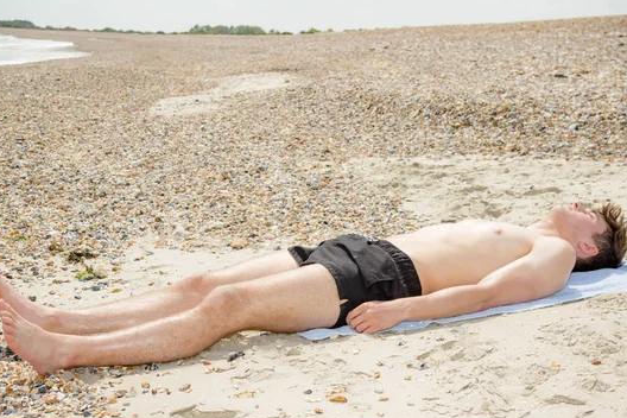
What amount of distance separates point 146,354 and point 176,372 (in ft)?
0.59

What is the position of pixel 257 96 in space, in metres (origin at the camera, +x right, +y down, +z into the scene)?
(-1.01, -2.01, 12.42)

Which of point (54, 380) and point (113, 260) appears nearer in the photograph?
point (54, 380)

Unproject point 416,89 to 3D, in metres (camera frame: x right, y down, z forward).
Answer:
(1.68, -1.95, 11.35)

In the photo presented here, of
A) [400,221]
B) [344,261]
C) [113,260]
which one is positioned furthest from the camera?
[400,221]

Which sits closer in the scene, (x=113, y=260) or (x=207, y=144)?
(x=113, y=260)

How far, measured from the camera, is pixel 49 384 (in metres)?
3.40

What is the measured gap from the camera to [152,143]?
31.5ft

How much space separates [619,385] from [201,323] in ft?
6.70

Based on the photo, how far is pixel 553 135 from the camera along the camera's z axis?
8.83 meters

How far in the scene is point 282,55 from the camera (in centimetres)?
1853

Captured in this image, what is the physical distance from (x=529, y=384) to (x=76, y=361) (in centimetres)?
223

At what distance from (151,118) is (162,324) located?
8242 millimetres

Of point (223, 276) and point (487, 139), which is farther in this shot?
point (487, 139)

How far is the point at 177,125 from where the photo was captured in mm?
10738

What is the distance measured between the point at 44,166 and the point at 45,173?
0.36 m

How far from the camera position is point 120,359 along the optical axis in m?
3.55

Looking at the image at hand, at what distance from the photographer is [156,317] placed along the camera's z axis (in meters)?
3.95

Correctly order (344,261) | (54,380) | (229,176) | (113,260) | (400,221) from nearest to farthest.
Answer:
(54,380)
(344,261)
(113,260)
(400,221)
(229,176)

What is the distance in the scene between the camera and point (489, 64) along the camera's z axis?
42.5 ft

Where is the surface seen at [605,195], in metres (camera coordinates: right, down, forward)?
(2.78, -0.13, 6.67)

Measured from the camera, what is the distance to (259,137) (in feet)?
31.9

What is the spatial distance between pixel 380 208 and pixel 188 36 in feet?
87.7
